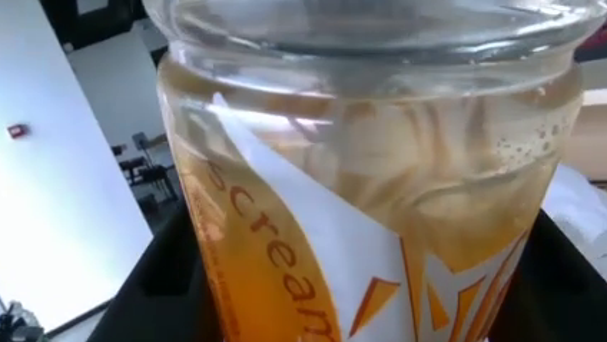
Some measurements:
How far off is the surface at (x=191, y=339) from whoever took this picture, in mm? About 74mm.
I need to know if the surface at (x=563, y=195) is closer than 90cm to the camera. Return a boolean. True
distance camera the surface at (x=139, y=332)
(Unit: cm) About 7.4cm.
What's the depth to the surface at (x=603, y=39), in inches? About 73.6in.
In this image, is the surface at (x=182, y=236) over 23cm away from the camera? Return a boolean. False
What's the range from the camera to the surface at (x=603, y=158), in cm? About 66.5cm.
